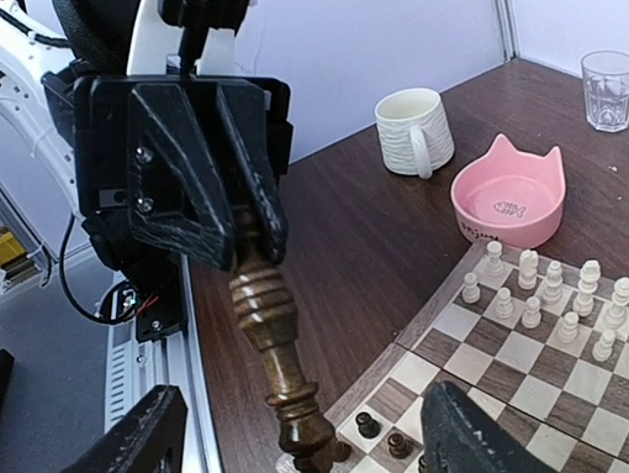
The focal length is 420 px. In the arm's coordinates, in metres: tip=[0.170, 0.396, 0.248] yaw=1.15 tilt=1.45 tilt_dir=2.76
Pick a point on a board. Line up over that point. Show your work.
Board: at (593, 419)
Spot straight below the gripper: (323, 432)
Offset right in the picture ≈ 0.136 m
Offset up in the picture ≈ 0.042 m
Picture right, in the arm's axes = (cos(yaw), sin(yaw)) = (cos(1.15), sin(1.15)) = (0.408, 0.913)
Picture up, in the arm's axes = (-sin(yaw), cos(yaw)) = (-0.913, 0.408)
Move = offset right · picture right + offset up · picture up = 0.136 · (0.408, 0.913) + 0.042 · (-0.913, 0.408) = (0.017, 0.141) m
Goal = tip + move = (0.170, 0.396) + (0.017, 0.141) = (0.187, 0.537) m
Distance to move = √(0.017² + 0.141²) = 0.142 m
Already lined up (within 0.02 m)? 0.142 ≥ 0.02, so no
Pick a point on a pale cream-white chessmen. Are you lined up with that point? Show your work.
Pale cream-white chessmen: at (591, 271)
Spot straight below the gripper: (323, 432)
Offset right in the picture ≈ 0.168 m
Offset up in the picture ≈ 0.130 m
Picture right, in the arm's axes = (cos(yaw), sin(yaw)) = (cos(1.15), sin(1.15)) = (0.408, 0.913)
Picture up, in the arm's axes = (-sin(yaw), cos(yaw)) = (-0.913, 0.408)
Move = offset right · picture right + offset up · picture up = 0.168 · (0.408, 0.913) + 0.130 · (-0.913, 0.408) = (-0.050, 0.206) m
Goal = tip + move = (0.170, 0.396) + (-0.050, 0.206) = (0.120, 0.602) m
Distance to move = √((-0.050)² + 0.206²) = 0.212 m
Lined up (within 0.02 m)? 0.212 ≥ 0.02, so no
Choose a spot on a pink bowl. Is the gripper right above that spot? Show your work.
Pink bowl: at (508, 193)
Spot straight below the gripper: (323, 432)
Offset right in the picture ≈ 0.175 m
Offset up in the picture ≈ 0.321 m
Picture right, in the arm's axes = (cos(yaw), sin(yaw)) = (cos(1.15), sin(1.15)) = (0.408, 0.913)
Picture up, in the arm's axes = (-sin(yaw), cos(yaw)) = (-0.913, 0.408)
Move = offset right · picture right + offset up · picture up = 0.175 · (0.408, 0.913) + 0.321 · (-0.913, 0.408) = (-0.222, 0.291) m
Goal = tip + move = (0.170, 0.396) + (-0.222, 0.291) = (-0.052, 0.687) m
Distance to move = √((-0.222)² + 0.291²) = 0.366 m
Lined up (within 0.02 m)? 0.366 ≥ 0.02, so no
